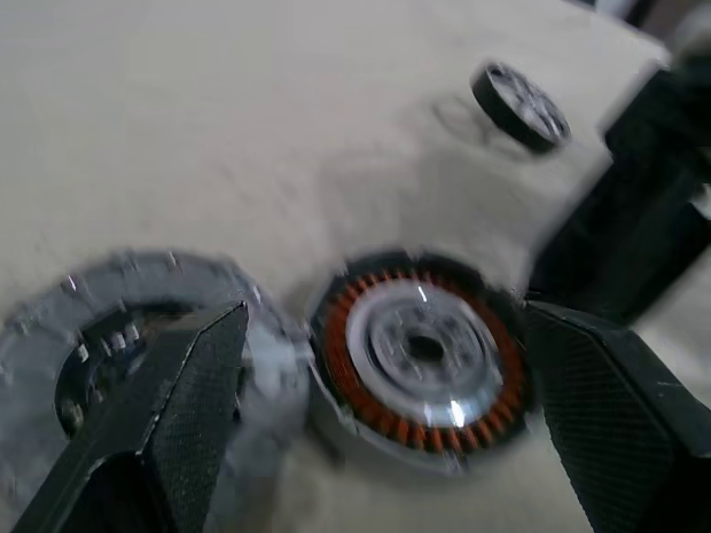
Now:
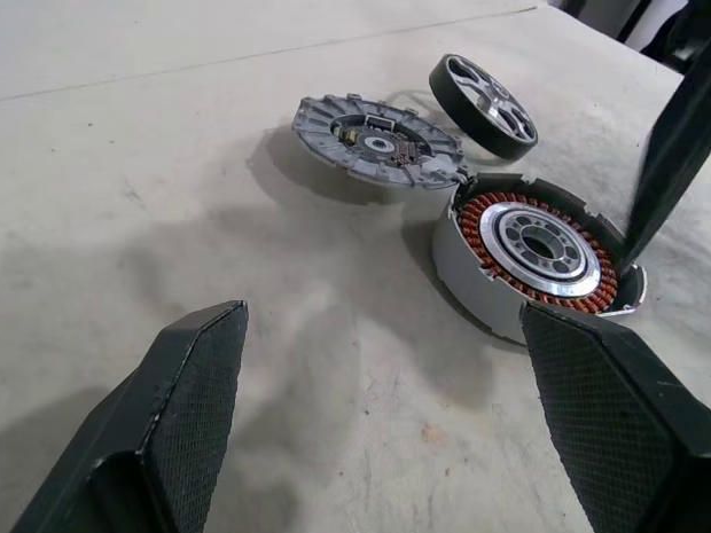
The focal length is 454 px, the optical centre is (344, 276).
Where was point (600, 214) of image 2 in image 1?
moved
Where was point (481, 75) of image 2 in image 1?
[519, 80]
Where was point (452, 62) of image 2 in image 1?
[493, 68]
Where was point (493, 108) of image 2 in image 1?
[529, 110]
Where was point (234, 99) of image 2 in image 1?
[295, 94]
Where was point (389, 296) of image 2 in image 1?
hidden
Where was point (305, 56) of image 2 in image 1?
[361, 60]
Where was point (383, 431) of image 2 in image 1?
hidden
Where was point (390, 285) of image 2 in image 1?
hidden
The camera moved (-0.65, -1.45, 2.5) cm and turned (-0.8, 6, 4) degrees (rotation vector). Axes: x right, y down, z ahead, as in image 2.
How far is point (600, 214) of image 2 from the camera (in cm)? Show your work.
In image 1: it moved, so can't triangulate
Estimated depth ≈ 17.6 cm
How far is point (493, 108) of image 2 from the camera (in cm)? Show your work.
In image 1: (529, 110)
Lens distortion: small
With the camera's turn undone = (529, 110) rotated by (0.8, -6, -4) degrees = (465, 98)
Disparity in x = 465 - 493 = -28 px
Pixels from centre = 465 - 344 = 121 px
Depth = (focal length · move right - pixels from centre · move ahead) / disparity = (454 · (-0.65) - 121 · 2.5) / (-28) = (-295.1 - 302.5) / (-28) = -597.6 / (-28) = 21.3 cm
